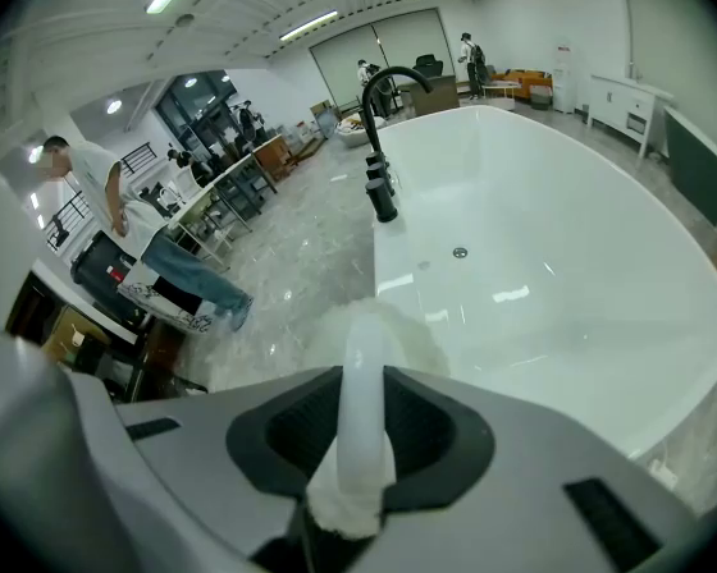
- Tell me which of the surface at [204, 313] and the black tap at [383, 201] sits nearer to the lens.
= black tap at [383, 201]
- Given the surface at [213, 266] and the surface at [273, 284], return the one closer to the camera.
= surface at [273, 284]
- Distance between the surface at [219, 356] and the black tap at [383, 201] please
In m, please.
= 1.55
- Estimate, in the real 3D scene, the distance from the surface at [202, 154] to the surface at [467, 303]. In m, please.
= 7.84
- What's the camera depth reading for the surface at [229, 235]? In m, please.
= 2.68
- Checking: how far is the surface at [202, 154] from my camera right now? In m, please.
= 4.43
